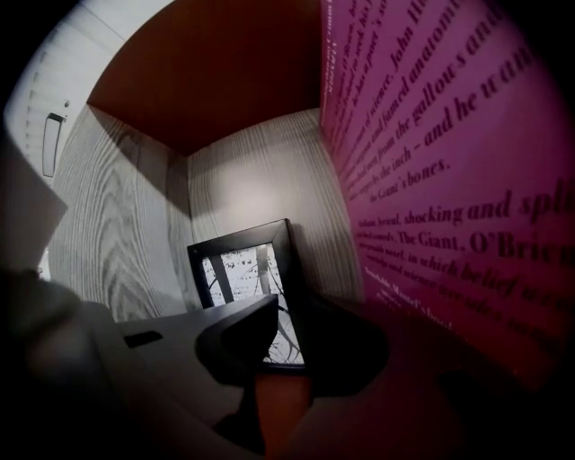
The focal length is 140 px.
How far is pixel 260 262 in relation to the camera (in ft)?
0.38

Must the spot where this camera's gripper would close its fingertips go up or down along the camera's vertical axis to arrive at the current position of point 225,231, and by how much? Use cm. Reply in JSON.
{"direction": "up", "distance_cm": 5.1}

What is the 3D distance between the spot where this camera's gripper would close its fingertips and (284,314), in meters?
0.03

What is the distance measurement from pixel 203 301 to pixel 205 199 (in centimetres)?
11.3

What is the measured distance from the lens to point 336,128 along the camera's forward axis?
0.255 feet

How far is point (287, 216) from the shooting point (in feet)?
0.38

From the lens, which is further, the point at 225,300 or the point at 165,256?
the point at 225,300

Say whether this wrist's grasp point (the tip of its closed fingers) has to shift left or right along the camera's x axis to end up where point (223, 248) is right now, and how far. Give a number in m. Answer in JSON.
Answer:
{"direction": "left", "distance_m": 0.057}

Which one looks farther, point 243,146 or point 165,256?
point 243,146

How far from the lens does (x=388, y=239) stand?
5.8 cm

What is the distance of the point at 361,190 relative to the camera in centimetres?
7.4

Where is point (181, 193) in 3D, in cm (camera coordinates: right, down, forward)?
(-12.2, -4.1, 12.8)

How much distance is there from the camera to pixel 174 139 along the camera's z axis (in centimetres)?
10.4

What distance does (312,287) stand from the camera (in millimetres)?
111

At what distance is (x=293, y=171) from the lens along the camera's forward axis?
0.12m

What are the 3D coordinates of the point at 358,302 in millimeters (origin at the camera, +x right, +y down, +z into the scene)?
(68, 73, 118)

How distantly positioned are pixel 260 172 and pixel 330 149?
0.07 metres

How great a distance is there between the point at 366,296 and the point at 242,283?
0.396ft

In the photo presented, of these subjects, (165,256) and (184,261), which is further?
(184,261)

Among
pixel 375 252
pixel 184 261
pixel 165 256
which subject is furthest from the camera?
pixel 184 261

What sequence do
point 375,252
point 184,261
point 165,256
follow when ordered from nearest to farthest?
point 375,252
point 165,256
point 184,261

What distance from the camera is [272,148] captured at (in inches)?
4.67

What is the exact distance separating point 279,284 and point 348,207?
0.09m

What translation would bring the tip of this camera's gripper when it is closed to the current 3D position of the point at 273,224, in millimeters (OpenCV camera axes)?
(-7, -57, 7)

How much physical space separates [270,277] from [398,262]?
0.317 ft

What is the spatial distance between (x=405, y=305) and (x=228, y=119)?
0.20 m

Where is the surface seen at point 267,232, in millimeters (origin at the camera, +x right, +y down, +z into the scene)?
(-19, 2, 115)
